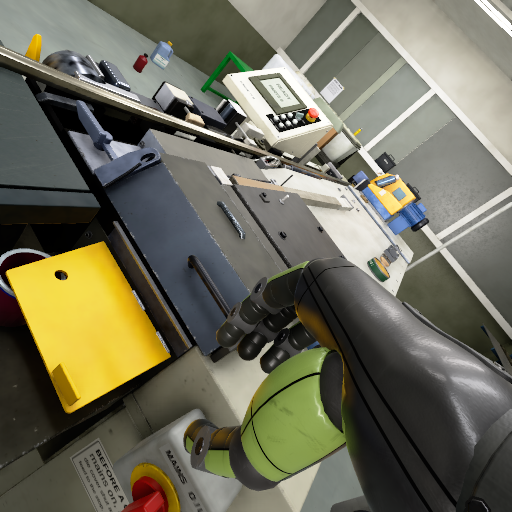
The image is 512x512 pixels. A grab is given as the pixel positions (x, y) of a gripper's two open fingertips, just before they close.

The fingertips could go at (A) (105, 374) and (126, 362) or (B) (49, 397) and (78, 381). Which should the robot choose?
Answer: B

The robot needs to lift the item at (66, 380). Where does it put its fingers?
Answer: [[48, 395], [78, 380]]

